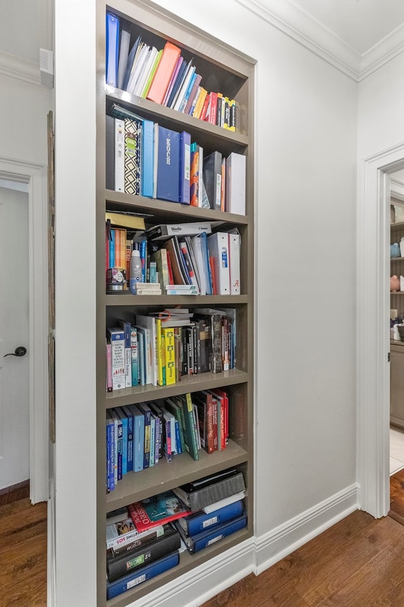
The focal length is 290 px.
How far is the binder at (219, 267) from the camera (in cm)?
130.1
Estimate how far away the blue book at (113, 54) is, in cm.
104.5
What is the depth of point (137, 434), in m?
1.16
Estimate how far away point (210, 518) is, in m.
1.26
